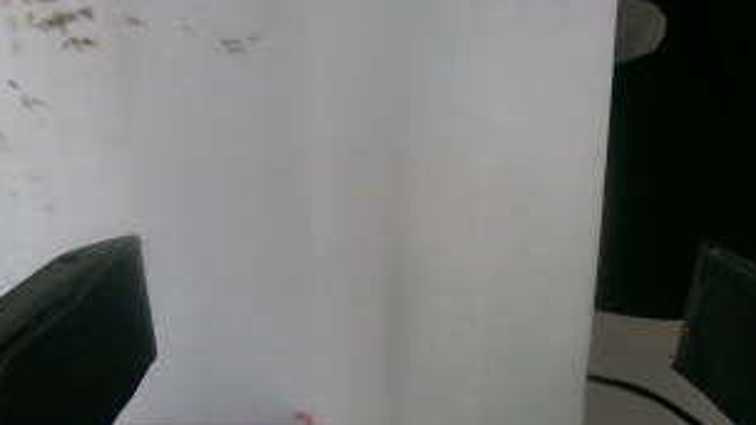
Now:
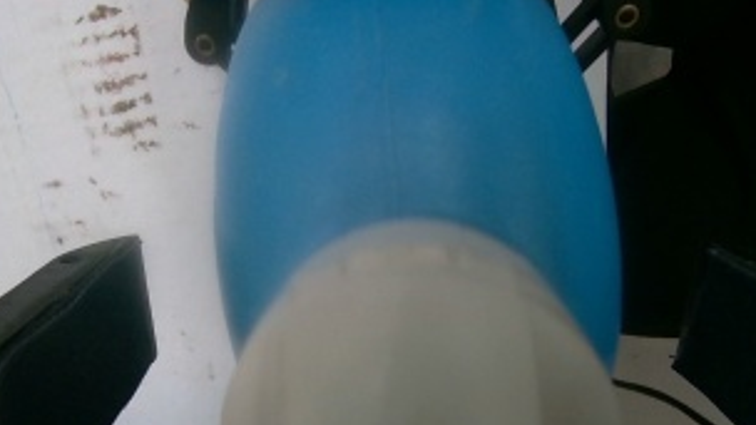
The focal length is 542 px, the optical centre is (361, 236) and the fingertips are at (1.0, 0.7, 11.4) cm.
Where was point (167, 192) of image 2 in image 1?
[103, 102]
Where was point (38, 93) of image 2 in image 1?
out of view
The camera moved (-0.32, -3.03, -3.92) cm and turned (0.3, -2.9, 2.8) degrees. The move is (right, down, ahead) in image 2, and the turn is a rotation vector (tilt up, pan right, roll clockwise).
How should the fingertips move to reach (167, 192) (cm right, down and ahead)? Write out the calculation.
Same point in image 1: (103, 102)
Lens distortion: small
With the camera's turn undone = (103, 102) rotated by (-0.3, 2.9, -2.8) degrees = (130, 120)
Parallax in y = 120 − 192 = -72 px
Pixels from centre = 120 − 236 = -116 px
Depth = (focal length × move down − pixels from centre × move ahead) ÷ parallax = (542 × (-3.03) − (-116) × (-3.92)) ÷ (-72) = (-1642.26 − 454.72) ÷ (-72) = -2096.98 ÷ (-72) = 29.1 cm
Right of the camera = (x − centre x) × depth ÷ focal length = (167 − 361) × 29.1 ÷ 542 = -10.4 cm
Down from the camera = (y − centre y) × depth ÷ focal length = (192 − 236) × 29.1 ÷ 542 = -2.4 cm
From the fingertips = (right, down, depth) − fingertips = (-10.4, -2.4, 29.1) − (1.0, 0.7, 11.4) = (-11.4, -3.1, 17.7) cm
Between the fingers? no
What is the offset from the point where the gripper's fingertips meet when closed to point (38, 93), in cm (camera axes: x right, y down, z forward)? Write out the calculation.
Same point in image 1: out of view, so can't triangulate
Depth ≈ 27.8 cm
Right of the camera ≈ -16.7 cm
Down from the camera ≈ -7.5 cm
From the fingertips = (right, down, depth) − fingertips = (-16.7, -7.5, 27.8) − (1.0, 0.7, 11.4) = (-17.7, -8.2, 16.4) cm
Between the fingers? no
